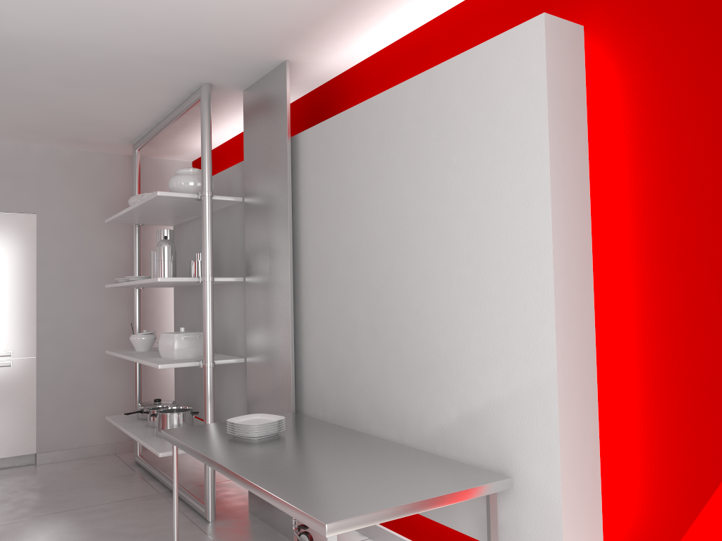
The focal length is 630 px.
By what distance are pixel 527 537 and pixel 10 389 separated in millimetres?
4413

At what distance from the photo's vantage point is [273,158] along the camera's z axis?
3.55 metres

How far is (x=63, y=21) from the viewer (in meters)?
2.90

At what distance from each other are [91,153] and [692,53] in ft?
15.8

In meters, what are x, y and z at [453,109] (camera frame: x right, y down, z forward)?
(0.35, -0.62, 2.39)

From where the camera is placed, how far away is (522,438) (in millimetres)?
2095

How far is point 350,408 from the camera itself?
9.81 ft

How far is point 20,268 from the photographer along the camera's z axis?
16.5ft

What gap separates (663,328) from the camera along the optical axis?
2.00 meters

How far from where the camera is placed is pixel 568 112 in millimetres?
2073

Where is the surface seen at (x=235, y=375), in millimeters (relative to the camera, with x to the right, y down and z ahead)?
(-841, 700, 4179)

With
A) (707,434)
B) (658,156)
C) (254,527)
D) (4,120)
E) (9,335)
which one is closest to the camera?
(707,434)

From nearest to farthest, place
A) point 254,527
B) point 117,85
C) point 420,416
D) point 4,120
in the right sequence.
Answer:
point 420,416
point 254,527
point 117,85
point 4,120

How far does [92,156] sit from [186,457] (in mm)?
2688

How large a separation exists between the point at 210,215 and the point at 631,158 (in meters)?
2.43

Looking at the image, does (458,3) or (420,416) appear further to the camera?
(458,3)

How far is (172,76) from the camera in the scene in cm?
364

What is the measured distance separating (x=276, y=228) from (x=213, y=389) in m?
1.03

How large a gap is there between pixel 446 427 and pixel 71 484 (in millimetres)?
3291

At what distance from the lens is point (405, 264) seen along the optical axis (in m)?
2.64

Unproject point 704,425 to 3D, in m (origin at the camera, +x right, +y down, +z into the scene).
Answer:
(1.04, 0.47, 1.89)

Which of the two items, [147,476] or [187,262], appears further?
[187,262]

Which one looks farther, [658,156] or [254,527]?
[254,527]
